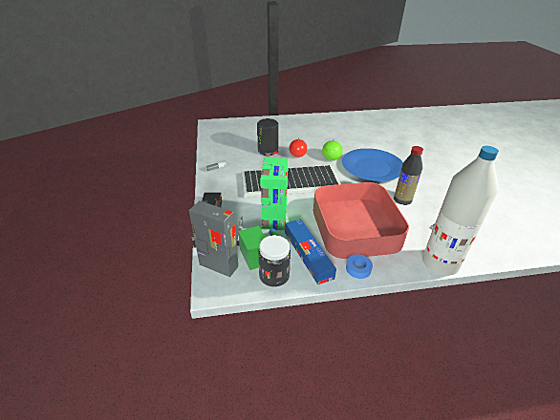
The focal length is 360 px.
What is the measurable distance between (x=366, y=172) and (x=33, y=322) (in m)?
1.558

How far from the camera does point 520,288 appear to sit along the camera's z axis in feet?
5.723

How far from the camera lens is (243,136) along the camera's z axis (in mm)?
1370

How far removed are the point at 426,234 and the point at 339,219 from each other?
0.232 meters

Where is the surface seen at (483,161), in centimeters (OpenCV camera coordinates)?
(38.7, -9.2, 67.8)

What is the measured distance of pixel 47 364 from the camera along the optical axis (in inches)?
56.05

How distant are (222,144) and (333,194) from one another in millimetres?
504

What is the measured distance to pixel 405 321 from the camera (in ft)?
5.231

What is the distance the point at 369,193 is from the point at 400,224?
0.160 m

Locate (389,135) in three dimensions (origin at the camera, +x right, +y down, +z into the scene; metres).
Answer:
(0.428, -0.292, 1.390)

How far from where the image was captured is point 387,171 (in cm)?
117.8

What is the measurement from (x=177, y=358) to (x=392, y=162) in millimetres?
1134

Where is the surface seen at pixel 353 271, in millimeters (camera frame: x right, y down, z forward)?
(169, 142, 820)

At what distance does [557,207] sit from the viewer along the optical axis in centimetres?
104.3

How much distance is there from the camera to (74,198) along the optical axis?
2278 millimetres

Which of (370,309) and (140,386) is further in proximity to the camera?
(370,309)

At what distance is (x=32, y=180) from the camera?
2.422m

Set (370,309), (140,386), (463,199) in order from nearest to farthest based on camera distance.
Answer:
(463,199), (140,386), (370,309)

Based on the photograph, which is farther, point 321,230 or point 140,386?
point 140,386

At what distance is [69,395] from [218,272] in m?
0.981

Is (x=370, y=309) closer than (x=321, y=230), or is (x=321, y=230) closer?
(x=321, y=230)

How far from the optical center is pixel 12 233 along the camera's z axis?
79.38 inches

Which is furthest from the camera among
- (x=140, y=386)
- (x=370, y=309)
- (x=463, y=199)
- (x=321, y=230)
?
(x=370, y=309)
